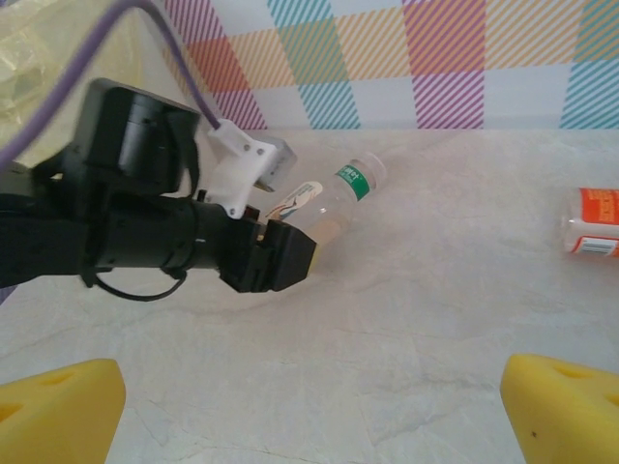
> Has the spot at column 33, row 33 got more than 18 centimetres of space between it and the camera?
yes
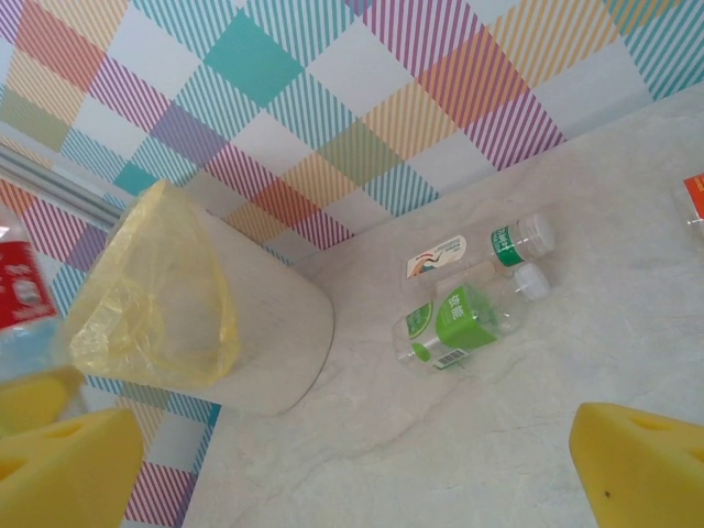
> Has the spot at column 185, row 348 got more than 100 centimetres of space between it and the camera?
no
